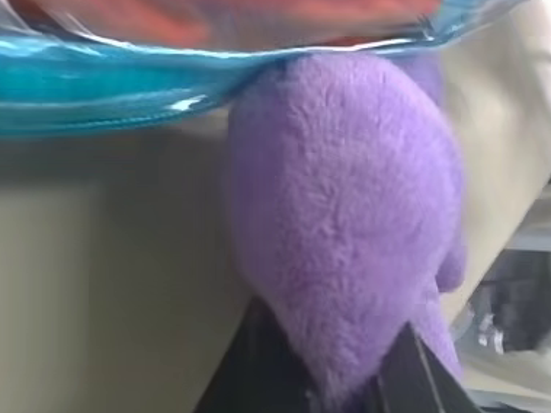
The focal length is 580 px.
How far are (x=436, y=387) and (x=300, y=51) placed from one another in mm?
47

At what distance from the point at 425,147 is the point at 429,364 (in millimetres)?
28

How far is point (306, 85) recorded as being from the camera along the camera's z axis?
0.241 feet

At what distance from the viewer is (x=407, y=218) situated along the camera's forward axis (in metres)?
0.071

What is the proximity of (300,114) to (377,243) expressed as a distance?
1.8cm

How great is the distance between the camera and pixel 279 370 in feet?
0.200

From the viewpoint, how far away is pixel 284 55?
77mm

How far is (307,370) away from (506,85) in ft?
0.910

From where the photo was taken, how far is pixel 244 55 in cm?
7.6

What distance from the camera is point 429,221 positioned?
2.87 inches

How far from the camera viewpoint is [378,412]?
0.060 m

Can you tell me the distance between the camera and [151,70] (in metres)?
0.071

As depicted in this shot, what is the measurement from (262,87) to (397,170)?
0.021m

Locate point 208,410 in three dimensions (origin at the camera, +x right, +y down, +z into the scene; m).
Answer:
(-0.007, 0.022, 0.061)

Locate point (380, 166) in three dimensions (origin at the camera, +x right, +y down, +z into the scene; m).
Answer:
(0.013, -0.005, 0.071)

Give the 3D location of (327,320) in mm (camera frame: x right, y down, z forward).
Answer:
(6, 13, 64)

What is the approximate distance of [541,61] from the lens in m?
0.340
